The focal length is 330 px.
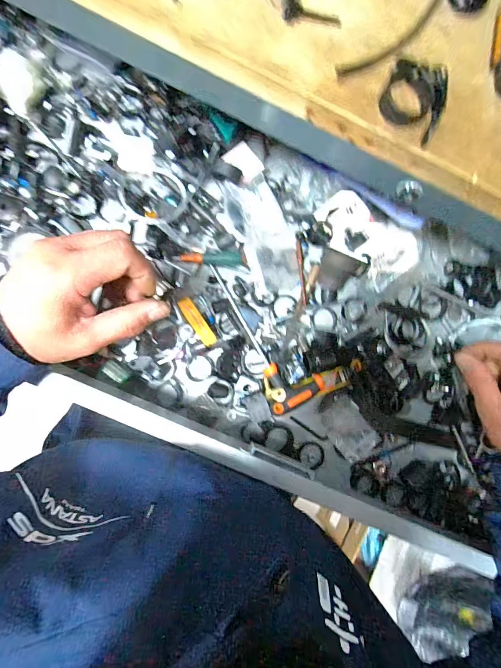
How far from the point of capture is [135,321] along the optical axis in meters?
0.262

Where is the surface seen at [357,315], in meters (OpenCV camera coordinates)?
(0.139, -0.024, 0.433)

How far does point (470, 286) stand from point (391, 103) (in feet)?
0.903

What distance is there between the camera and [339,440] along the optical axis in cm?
41.5

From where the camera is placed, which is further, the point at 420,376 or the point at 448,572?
the point at 448,572

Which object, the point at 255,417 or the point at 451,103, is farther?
the point at 255,417

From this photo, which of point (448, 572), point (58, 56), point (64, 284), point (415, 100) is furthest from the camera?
point (448, 572)

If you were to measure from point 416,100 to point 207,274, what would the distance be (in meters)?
0.264

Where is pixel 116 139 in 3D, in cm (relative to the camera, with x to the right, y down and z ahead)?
(-16.0, -23.2, 39.6)

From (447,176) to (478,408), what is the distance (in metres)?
0.235

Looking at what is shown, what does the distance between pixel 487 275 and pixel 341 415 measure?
26.0 cm

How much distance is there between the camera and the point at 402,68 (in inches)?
10.57

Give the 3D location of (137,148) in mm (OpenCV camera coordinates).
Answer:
(-136, -224, 401)

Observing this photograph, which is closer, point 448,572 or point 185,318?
point 185,318

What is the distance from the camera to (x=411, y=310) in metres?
0.432

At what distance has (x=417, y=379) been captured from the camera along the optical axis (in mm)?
429

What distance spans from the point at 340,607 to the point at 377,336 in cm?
29.0

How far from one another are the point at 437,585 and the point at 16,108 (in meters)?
0.970

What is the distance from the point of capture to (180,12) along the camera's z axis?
25.8 centimetres

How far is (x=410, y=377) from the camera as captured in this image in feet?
1.380

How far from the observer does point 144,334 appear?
0.404 m

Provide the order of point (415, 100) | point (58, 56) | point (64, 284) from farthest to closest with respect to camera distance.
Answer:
1. point (58, 56)
2. point (415, 100)
3. point (64, 284)

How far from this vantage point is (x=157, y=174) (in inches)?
15.94
